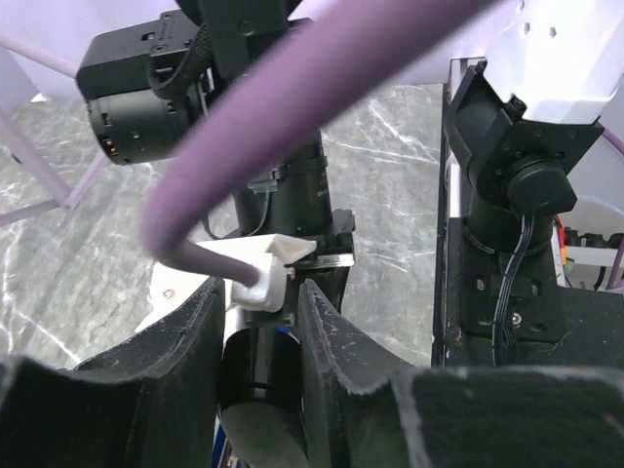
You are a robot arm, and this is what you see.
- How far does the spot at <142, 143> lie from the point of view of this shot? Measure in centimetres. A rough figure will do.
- 22 cm
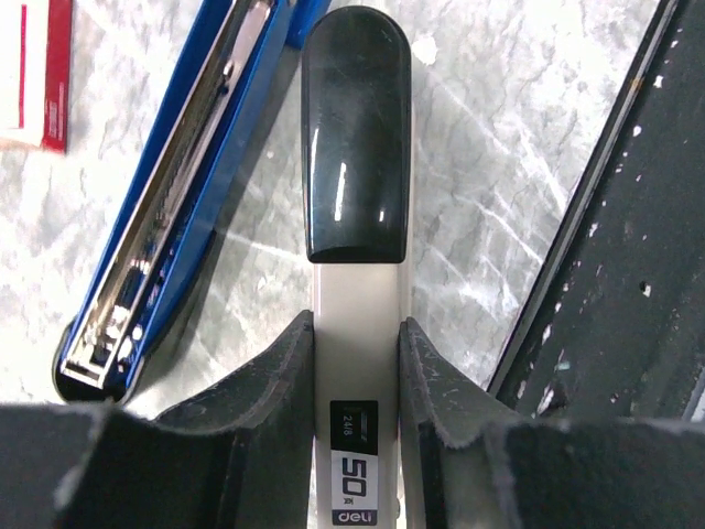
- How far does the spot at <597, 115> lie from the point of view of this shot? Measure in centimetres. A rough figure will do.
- 17 cm
